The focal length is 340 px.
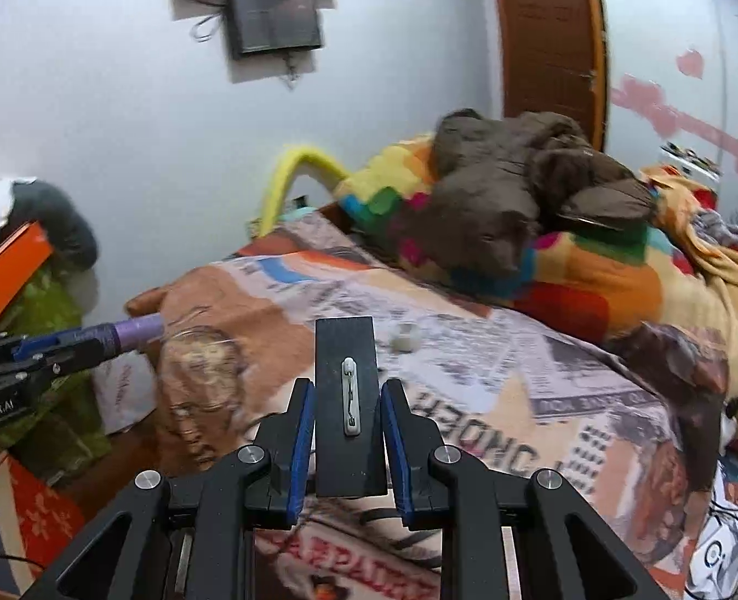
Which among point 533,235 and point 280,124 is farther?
point 280,124

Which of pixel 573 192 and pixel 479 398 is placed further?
pixel 573 192

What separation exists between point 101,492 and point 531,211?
1294 millimetres

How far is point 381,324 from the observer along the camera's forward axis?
49.6 centimetres

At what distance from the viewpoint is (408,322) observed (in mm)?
452

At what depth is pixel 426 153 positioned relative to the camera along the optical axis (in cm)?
82.7

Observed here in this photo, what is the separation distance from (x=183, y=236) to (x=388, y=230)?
0.843 m

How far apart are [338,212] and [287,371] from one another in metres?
0.557

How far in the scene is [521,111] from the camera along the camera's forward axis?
229.2 centimetres

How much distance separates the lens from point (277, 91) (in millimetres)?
1166

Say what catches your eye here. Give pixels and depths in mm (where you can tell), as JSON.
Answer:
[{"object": "round clear plastic lid", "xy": [200, 351]}, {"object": "small white cap", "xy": [404, 338], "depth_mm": 437}, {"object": "bottle", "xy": [134, 332], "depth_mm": 183}]

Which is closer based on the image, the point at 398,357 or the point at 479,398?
the point at 479,398

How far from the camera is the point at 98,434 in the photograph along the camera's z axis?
2.482 feet

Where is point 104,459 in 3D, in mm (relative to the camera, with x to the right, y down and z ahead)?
(-847, 518, 751)

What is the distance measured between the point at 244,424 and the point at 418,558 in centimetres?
25.9

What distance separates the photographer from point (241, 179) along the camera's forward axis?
1.232m

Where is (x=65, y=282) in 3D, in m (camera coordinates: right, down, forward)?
(-1.057, -0.072, 0.828)

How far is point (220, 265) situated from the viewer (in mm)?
589
